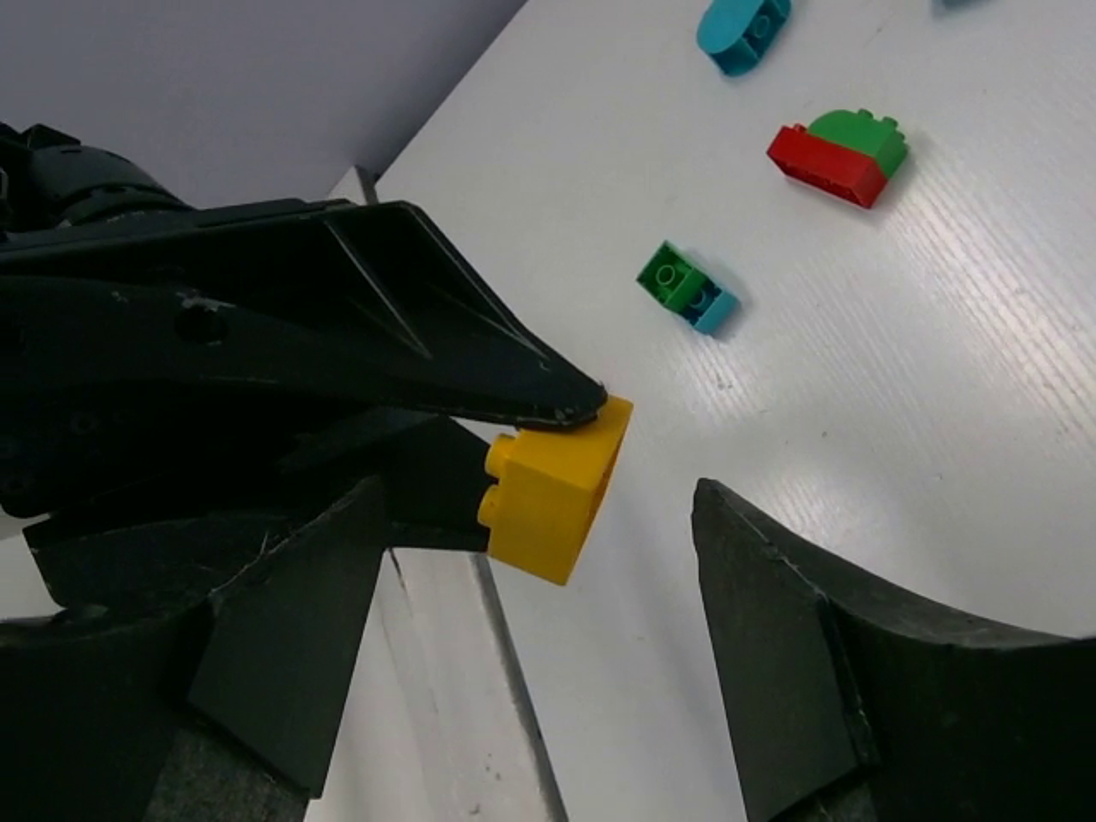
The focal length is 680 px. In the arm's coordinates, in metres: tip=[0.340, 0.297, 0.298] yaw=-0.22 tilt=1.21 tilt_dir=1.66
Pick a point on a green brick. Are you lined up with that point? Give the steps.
Green brick: at (853, 129)
Where the gripper would land if lowered vertically: (537, 491)
Gap right in the picture ~ 0.016 m
Gap up in the picture ~ 0.223 m
Picture right, in the arm's axes = (cos(yaw), sin(yaw)) = (cos(-0.22), sin(-0.22)) = (0.976, -0.218)
Picture up, in the arm's axes = (-sin(yaw), cos(yaw)) = (0.218, 0.976)
Move = gap right * picture right + gap up * picture up = 0.016 * (0.976, -0.218) + 0.223 * (0.218, 0.976) = (0.064, 0.214) m
New position = tip + move = (0.340, 0.297) + (0.064, 0.214) = (0.404, 0.511) m
Distance to move = sqrt(0.064**2 + 0.214**2) = 0.223 m
Lined up (within 0.02 m)? 0.223 >= 0.02, so no
